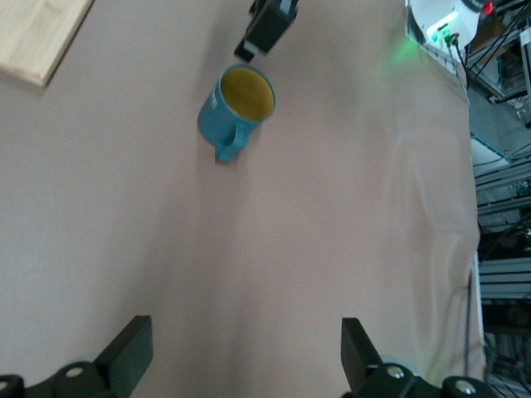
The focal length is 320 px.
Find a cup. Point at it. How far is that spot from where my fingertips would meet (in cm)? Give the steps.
Where the fingertips would meet: pixel (247, 324), depth ≈ 16.4 cm
Cup: pixel (242, 99), depth ≈ 45.2 cm
Ahead = object depth - fingertip depth = 45.2 - 16.4 = 28.8 cm
Right of the fingertips ≈ -2.5 cm
Down from the fingertips ≈ -20.7 cm
Distance = sqrt(ahead^2 + right^2 + down^2) = sqrt(28.8^2 + (-2.5)^2 + (-20.7)^2) = 35.6 cm
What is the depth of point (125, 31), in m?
0.45
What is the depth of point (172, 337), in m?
0.39
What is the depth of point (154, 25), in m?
0.48
